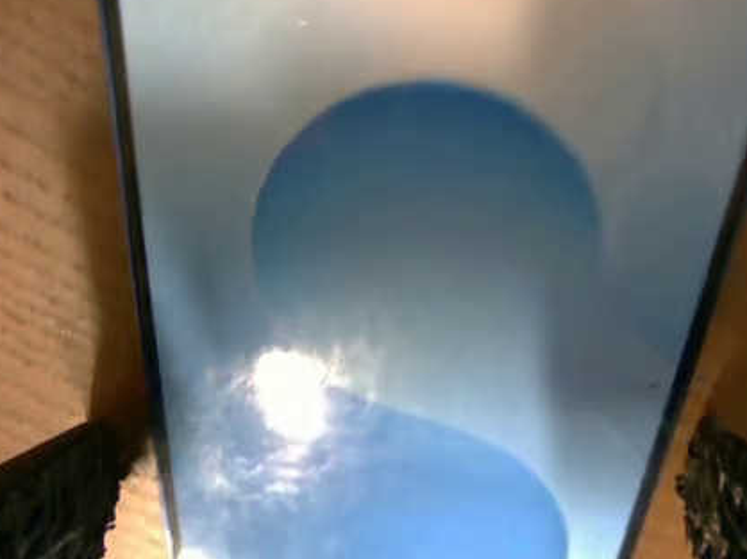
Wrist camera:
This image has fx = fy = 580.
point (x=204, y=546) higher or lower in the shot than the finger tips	lower
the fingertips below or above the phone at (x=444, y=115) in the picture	below
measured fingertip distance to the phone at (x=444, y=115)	5.7 cm
